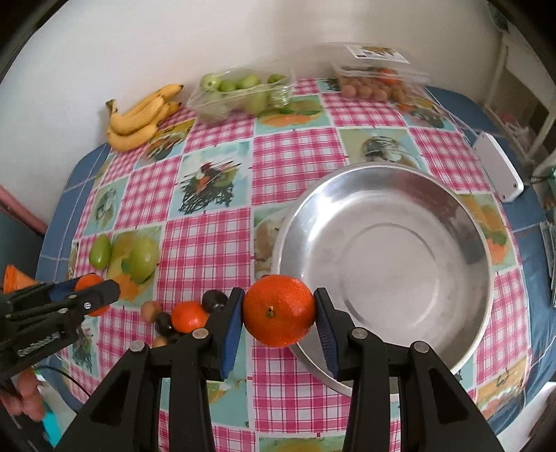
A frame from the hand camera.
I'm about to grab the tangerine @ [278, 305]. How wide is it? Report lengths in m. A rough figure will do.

0.04 m

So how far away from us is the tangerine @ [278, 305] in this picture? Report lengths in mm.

100 mm

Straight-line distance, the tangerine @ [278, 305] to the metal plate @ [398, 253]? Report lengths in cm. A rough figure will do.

16 cm

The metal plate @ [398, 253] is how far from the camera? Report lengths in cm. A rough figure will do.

20 cm

